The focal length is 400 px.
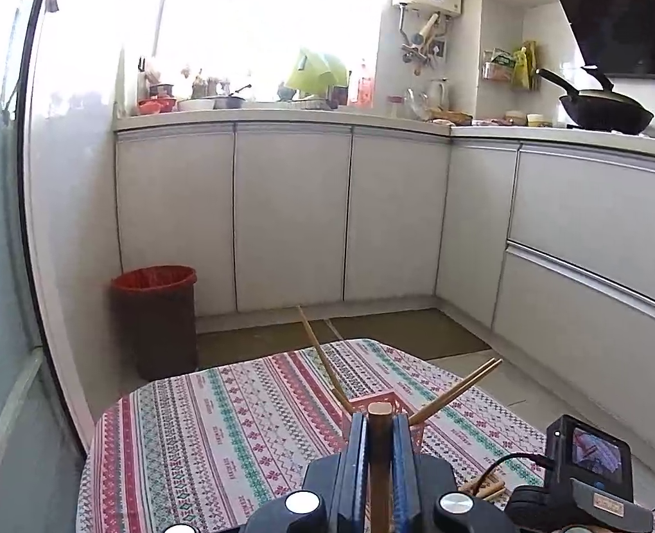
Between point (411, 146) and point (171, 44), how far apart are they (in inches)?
50.32

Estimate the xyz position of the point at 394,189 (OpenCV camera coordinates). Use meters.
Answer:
(0.242, -0.287, 1.440)

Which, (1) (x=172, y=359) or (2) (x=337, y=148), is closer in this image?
(1) (x=172, y=359)

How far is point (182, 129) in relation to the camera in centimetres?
116.7

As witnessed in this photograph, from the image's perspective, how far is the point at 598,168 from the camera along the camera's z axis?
812 mm

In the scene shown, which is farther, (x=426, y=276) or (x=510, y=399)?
(x=426, y=276)

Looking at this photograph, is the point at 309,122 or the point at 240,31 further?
the point at 240,31

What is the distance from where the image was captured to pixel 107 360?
916 mm

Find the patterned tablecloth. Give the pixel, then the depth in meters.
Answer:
(227, 443), 0.490 meters

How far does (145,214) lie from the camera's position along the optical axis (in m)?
1.205

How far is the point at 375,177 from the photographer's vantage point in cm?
140.7

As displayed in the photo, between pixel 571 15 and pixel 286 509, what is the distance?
5.846 feet

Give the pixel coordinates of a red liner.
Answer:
(155, 280)

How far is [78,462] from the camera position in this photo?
1.275 feet

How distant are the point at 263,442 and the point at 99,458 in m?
0.232

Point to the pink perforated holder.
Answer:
[402, 406]

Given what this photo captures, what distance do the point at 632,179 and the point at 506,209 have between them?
1.578 feet

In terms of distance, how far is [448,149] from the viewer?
1.452m

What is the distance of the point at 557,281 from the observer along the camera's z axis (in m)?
0.976

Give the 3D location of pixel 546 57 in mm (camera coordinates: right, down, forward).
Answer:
(983, -1059, 1504)
